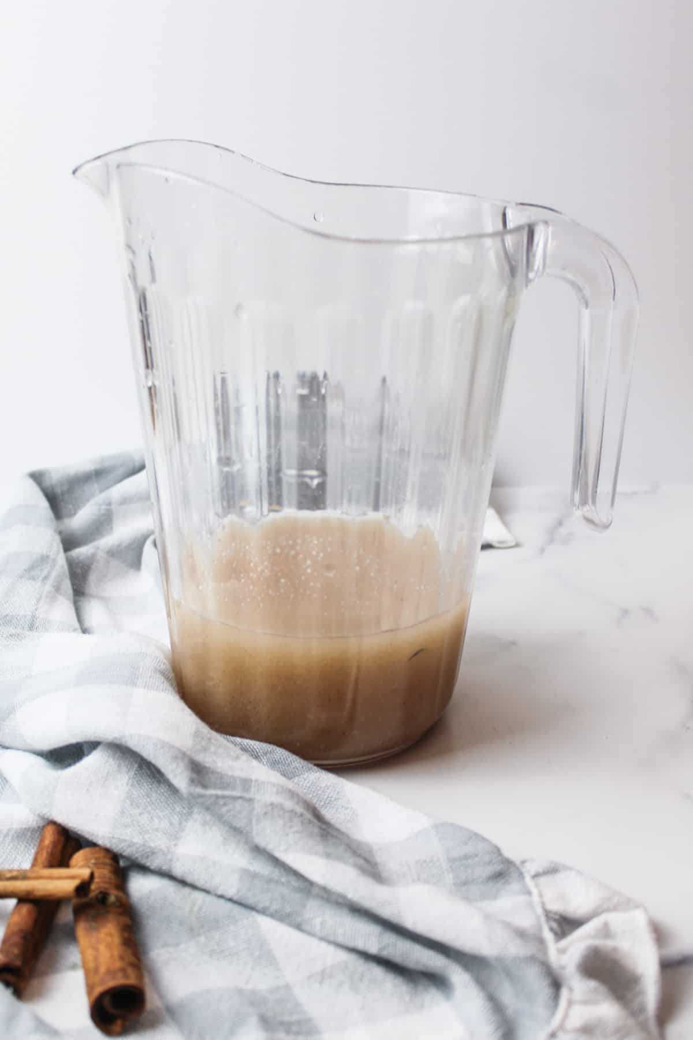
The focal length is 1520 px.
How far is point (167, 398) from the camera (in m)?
0.55
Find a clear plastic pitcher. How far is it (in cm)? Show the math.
Position in the image: (336, 426)
Edge pixels: (325, 759), (341, 187)
Size in the image = sqrt((341 - 325)^2 + (759 - 187)^2) = 572 px
True size: about 20.6 cm
Depth = focal length * true size / size in the image = 1520 * 20.6 / 572 = 54.7 cm
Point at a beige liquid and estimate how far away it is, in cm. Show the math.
Position in the image: (317, 635)
Edge pixels: (171, 621), (460, 648)
Size in the image = sqrt((460 - 171)^2 + (648 - 621)^2) = 290 px
True size: about 10.6 cm
Depth = focal length * true size / size in the image = 1520 * 10.6 / 290 = 55.6 cm
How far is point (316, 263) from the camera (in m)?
0.50
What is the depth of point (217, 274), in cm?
51.3
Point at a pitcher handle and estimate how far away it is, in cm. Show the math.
Position in the image: (595, 346)
Edge pixels: (574, 222), (608, 524)
Size in the image = sqrt((608 - 574)^2 + (524 - 222)^2) = 304 px
True size: about 11.1 cm
Depth = focal length * true size / size in the image = 1520 * 11.1 / 304 = 55.5 cm
